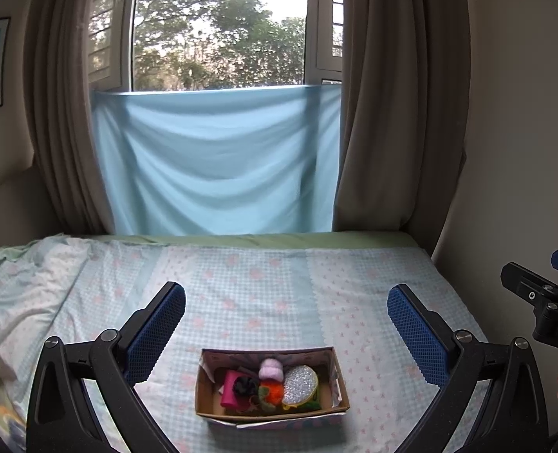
### Could you estimate how far the small cardboard box @ column 271, row 411 is from the camera? Use inches. Just the number.
17

### What depth does the camera see the green under-sheet @ column 287, row 239 at? Use inches. Just the number.
40

### What's the 3D distance the small cardboard box @ column 271, row 411 to the bed @ column 287, row 289? Use inches. Just the number.
16

### How far back is point column 208, row 194 relative to point column 321, row 337, as seen by the camera? Use inches. Just the number.
21

### What distance separates the bed @ column 287, row 289 from the camera? Use inches. Just the number.
31

### closest to cam between point column 244, row 347 and point column 445, row 282?
point column 244, row 347

### If I'm looking through this camera, how far away is point column 243, row 412? Use inches. Just the number.
17

